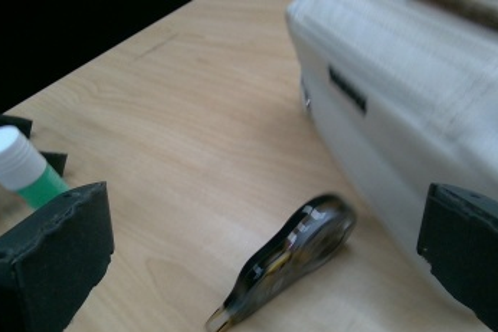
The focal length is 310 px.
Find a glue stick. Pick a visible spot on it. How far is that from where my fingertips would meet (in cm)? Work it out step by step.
Where the fingertips would meet: at (262, 196), depth: about 11.2 cm
Glue stick: at (5, 154), depth: about 16.1 cm
Forward = object depth - fingertip depth = 16.1 - 11.2 = 4.9 cm
Right of the fingertips: about -13.0 cm
Down from the fingertips: about -1.8 cm
Total distance = sqrt(forward^2 + right^2 + down^2) = sqrt(4.9^2 + (-13.0)^2 + (-1.8)^2) = 14.0 cm
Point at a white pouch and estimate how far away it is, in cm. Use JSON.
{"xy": [423, 84], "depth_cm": 12.4}
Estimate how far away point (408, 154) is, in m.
0.14
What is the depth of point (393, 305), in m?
0.17
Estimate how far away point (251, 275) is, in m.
0.16
